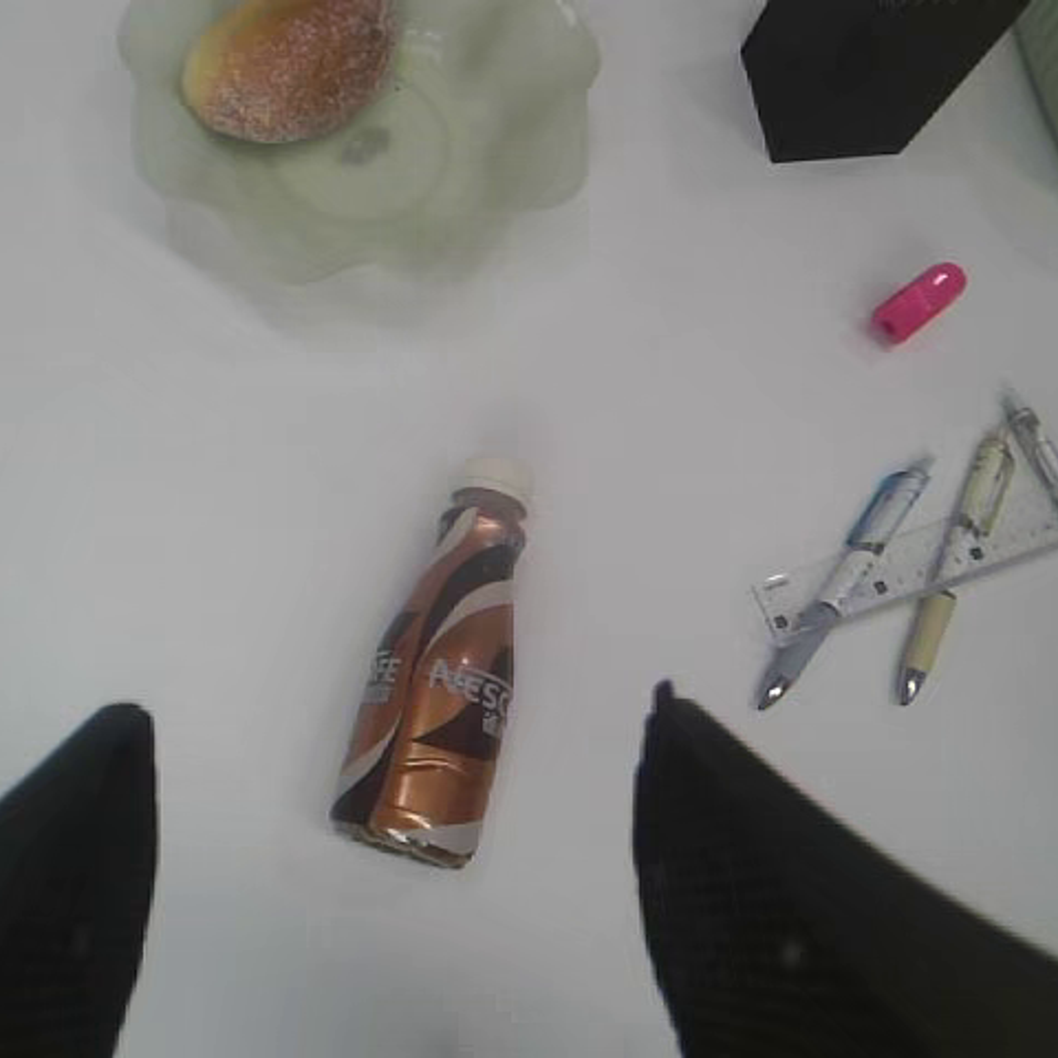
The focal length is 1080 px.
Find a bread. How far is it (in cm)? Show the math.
Location: (281, 71)
Opposite edges: (184, 71), (384, 71)
Span in pixels = 384 - 184 = 200 px
Real span: about 9.3 cm
Distance from the camera = focal length * real span / span in pixels = 1080 * 9.3 / 200 = 50.2 cm
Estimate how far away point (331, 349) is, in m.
0.507
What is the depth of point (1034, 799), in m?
0.468
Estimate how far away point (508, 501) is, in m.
0.451
